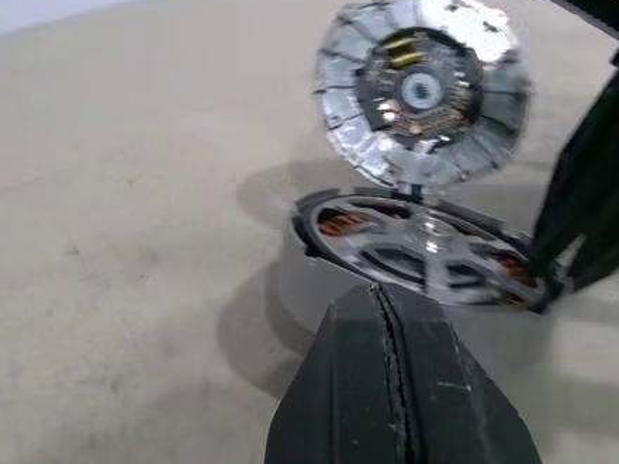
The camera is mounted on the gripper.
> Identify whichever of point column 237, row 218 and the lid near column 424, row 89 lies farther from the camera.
point column 237, row 218
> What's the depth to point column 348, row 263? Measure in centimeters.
16.1
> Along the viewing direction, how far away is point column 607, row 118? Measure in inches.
6.3
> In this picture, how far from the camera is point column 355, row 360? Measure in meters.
0.070
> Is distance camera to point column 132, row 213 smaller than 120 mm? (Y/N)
N.
